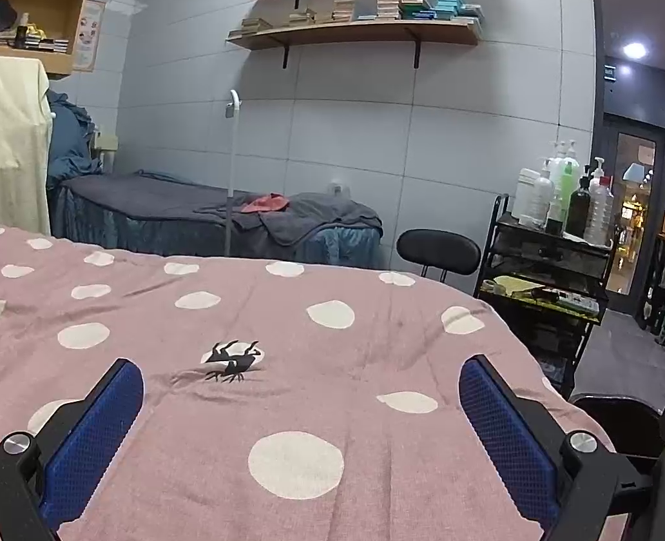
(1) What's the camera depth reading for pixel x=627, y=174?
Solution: 3.39 m
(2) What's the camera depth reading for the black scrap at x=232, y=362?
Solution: 0.38 m
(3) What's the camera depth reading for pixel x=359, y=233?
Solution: 1.32 m
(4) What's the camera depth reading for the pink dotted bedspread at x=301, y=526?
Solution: 0.20 m
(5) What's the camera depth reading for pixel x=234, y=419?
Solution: 0.31 m
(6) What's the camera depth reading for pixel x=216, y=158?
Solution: 2.10 m
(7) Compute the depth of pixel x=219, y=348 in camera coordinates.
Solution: 0.43 m
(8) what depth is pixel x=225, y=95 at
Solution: 1.99 m
